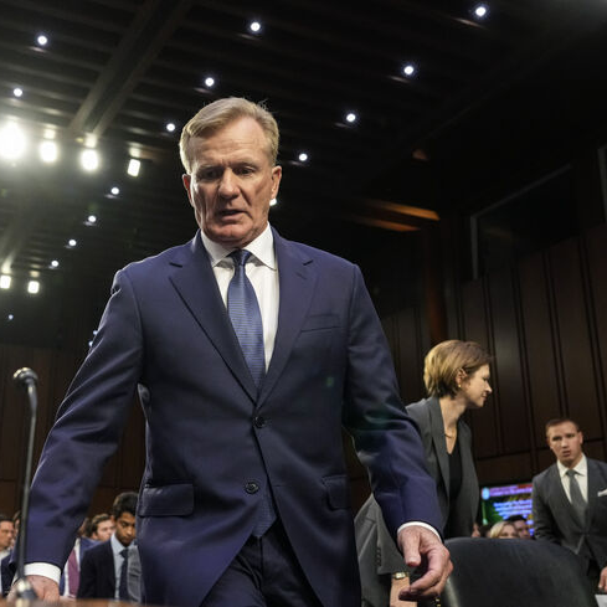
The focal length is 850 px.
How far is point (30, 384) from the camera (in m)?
1.174
